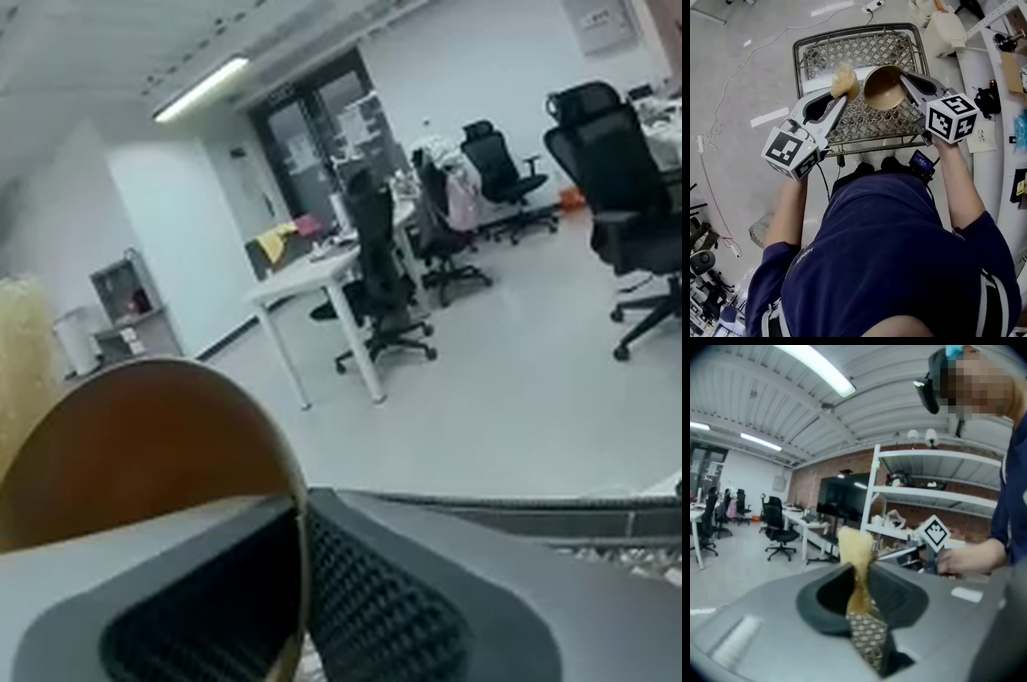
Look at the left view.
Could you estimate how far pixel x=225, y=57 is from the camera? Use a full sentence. From the viewpoint of this photo, pixel x=225, y=57 is 3370 millimetres away.
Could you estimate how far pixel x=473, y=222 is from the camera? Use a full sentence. From the viewpoint of this photo, pixel x=473, y=222 is 2994 millimetres away.
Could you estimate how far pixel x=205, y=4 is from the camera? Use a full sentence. From the viewpoint of this photo, pixel x=205, y=4 is 2674 millimetres away.
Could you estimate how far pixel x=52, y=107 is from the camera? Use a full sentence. From the viewpoint of this photo, pixel x=52, y=107 is 3018 millimetres away.
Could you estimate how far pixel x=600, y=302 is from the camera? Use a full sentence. From the viewpoint of this photo, pixel x=600, y=302 is 2295 millimetres away.
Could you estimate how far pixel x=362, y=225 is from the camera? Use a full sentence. From the viewpoint of this photo, pixel x=362, y=225 is 2283 millimetres away.
